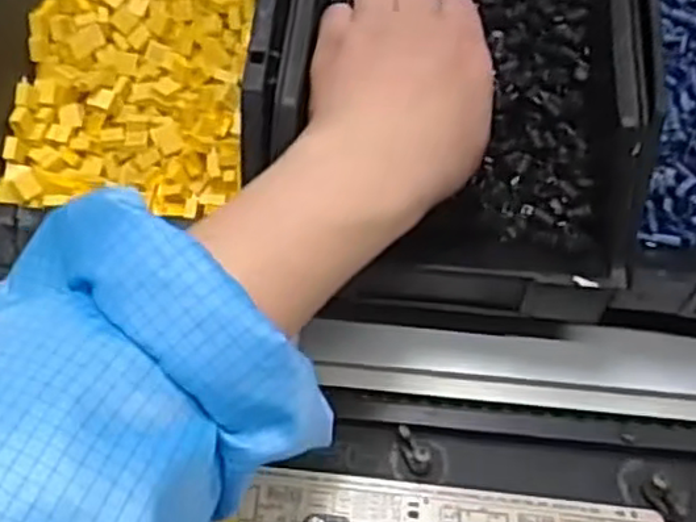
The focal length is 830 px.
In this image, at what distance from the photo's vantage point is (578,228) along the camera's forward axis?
1.236 ft

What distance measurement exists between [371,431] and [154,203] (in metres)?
0.15

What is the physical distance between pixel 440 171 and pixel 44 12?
24.5 cm

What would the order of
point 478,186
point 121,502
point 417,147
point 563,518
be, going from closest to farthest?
point 121,502 < point 417,147 < point 563,518 < point 478,186

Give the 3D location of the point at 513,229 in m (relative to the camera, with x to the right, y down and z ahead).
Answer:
(0.075, -0.015, 0.385)

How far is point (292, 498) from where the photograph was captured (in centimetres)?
37.5

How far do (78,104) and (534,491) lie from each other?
0.30m

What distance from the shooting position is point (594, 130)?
1.284ft

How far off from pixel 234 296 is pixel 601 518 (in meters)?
0.21

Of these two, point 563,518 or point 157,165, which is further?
point 157,165

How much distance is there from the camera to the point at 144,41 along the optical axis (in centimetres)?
45.4

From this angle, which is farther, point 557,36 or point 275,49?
point 557,36

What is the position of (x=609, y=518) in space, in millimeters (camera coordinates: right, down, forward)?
(110, 109, 370)

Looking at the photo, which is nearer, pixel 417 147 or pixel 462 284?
pixel 417 147

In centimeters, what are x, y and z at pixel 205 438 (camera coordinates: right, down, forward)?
(-4.3, 5.4, 25.2)

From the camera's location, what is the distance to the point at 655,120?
330 millimetres

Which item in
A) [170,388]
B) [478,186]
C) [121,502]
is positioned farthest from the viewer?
[478,186]

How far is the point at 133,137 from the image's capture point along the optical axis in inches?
16.75

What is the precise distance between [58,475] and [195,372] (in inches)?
1.92

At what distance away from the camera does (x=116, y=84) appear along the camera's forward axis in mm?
447

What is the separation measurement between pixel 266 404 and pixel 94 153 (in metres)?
0.22

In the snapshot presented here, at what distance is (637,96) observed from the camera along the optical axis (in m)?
0.34

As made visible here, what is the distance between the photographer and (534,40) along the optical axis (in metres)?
0.42
